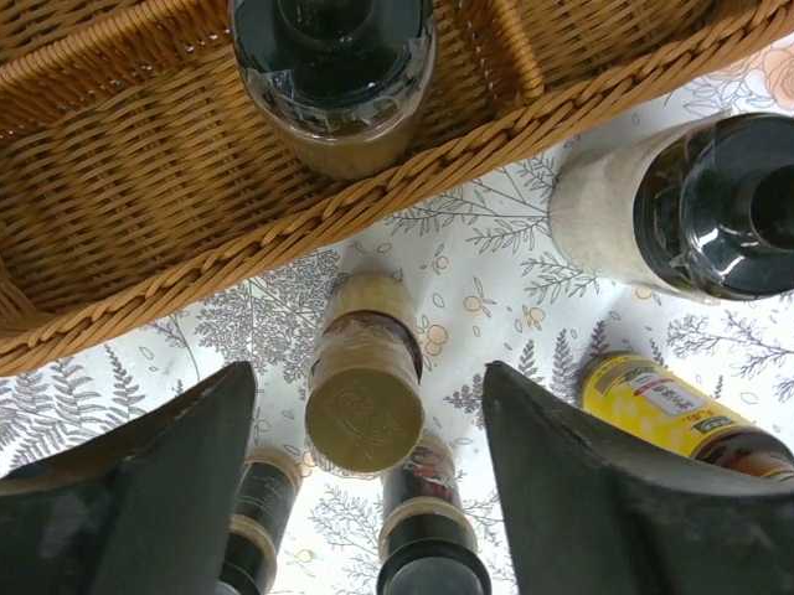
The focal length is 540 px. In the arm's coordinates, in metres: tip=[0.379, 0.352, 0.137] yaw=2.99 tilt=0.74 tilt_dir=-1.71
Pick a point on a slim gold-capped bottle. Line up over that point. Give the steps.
Slim gold-capped bottle: at (364, 394)
Going straight down, the gripper lands at: (365, 369)
Gap right in the picture ~ 0.000 m
Gap up in the picture ~ 0.000 m
Picture right, in the arm's axes = (cos(yaw), sin(yaw)) = (cos(2.99), sin(2.99)) = (-0.989, 0.151)
Picture up, in the arm's axes = (-sin(yaw), cos(yaw)) = (-0.151, -0.989)
Move = gap right * picture right + gap up * picture up = 0.000 * (-0.989, 0.151) + 0.000 * (-0.151, -0.989) = (0.000, 0.000) m
New position = tip + move = (0.379, 0.352) + (0.000, 0.000) = (0.379, 0.352) m
Length of the move = sqrt(0.000**2 + 0.000**2) = 0.000 m
Already lined up (within 0.02 m)? 0.000 < 0.02, so yes
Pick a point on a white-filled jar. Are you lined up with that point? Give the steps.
White-filled jar: at (599, 205)
Going straight down, the gripper lands at: (365, 369)
Gap right in the picture ~ 0.090 m
Gap up in the picture ~ 0.048 m
Picture right, in the arm's axes = (cos(yaw), sin(yaw)) = (cos(2.99), sin(2.99)) = (-0.989, 0.151)
Picture up, in the arm's axes = (-sin(yaw), cos(yaw)) = (-0.151, -0.989)
Move = gap right * picture right + gap up * picture up = 0.090 * (-0.989, 0.151) + 0.048 * (-0.151, -0.989) = (-0.096, -0.034) m
New position = tip + move = (0.379, 0.352) + (-0.096, -0.034) = (0.283, 0.318) m
Length of the move = sqrt((-0.096)**2 + (-0.034)**2) = 0.102 m
Lined up (within 0.02 m)? 0.102 >= 0.02, so no
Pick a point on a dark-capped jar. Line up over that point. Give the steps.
Dark-capped jar: at (334, 74)
Going straight down, the gripper lands at: (365, 369)
Gap right in the picture ~ -0.008 m
Gap up in the picture ~ 0.080 m
Picture right, in the arm's axes = (cos(yaw), sin(yaw)) = (cos(2.99), sin(2.99)) = (-0.989, 0.151)
Picture up, in the arm's axes = (-sin(yaw), cos(yaw)) = (-0.151, -0.989)
Move = gap right * picture right + gap up * picture up = -0.008 * (-0.989, 0.151) + 0.080 * (-0.151, -0.989) = (-0.004, -0.080) m
New position = tip + move = (0.379, 0.352) + (-0.004, -0.080) = (0.375, 0.272) m
Length of the move = sqrt((-0.004)**2 + (-0.080)**2) = 0.080 m
Already lined up (within 0.02 m)? 0.080 >= 0.02, so no
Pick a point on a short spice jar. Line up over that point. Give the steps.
Short spice jar: at (261, 513)
Going straight down, the gripper lands at: (365, 369)
Gap right in the picture ~ -0.048 m
Gap up in the picture ~ -0.083 m
Picture right, in the arm's axes = (cos(yaw), sin(yaw)) = (cos(2.99), sin(2.99)) = (-0.989, 0.151)
Picture up, in the arm's axes = (-sin(yaw), cos(yaw)) = (-0.151, -0.989)
Move = gap right * picture right + gap up * picture up = -0.048 * (-0.989, 0.151) + (-0.083) * (-0.151, -0.989) = (0.060, 0.075) m
New position = tip + move = (0.379, 0.352) + (0.060, 0.075) = (0.439, 0.427) m
Length of the move = sqrt(0.060**2 + 0.075**2) = 0.096 m
Already lined up (within 0.02 m)? 0.096 >= 0.02, so no
